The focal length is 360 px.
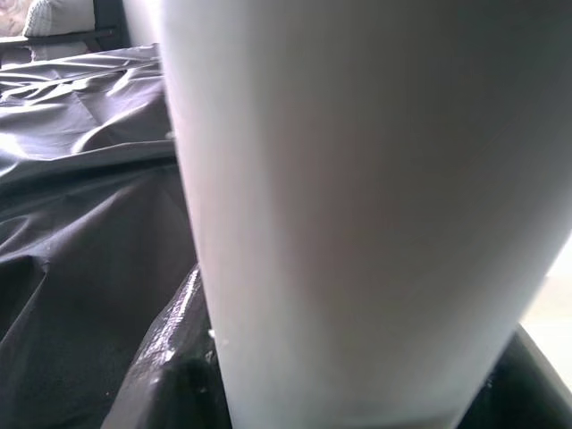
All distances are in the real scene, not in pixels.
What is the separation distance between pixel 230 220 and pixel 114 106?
1.141 feet

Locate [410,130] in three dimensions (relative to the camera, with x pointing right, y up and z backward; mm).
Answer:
(15, 9, -42)

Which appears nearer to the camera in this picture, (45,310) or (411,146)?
(411,146)

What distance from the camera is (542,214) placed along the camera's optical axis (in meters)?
0.048

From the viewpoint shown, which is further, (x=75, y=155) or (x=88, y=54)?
(x=88, y=54)

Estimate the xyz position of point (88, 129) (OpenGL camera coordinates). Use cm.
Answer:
(-16.8, 7.0, -30.7)

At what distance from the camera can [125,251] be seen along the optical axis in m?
0.187

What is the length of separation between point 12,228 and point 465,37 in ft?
0.777

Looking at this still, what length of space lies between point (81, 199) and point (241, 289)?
0.203m

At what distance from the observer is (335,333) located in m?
0.055

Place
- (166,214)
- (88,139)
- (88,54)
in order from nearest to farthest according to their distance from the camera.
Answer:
(166,214) → (88,139) → (88,54)

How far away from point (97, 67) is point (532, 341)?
1.786 ft

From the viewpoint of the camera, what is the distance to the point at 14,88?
40.0cm

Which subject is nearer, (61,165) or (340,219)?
(340,219)

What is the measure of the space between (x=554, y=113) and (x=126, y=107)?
36.2 cm

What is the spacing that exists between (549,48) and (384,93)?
0.017 metres

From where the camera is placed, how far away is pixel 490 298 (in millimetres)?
54

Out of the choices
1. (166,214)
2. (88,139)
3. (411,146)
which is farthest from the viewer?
(88,139)

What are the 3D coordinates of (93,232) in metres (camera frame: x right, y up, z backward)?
(-0.105, -0.012, -0.197)

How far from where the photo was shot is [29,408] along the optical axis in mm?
120

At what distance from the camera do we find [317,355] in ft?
0.189

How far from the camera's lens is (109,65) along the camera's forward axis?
0.479 m

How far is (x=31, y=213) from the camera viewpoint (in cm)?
21.0
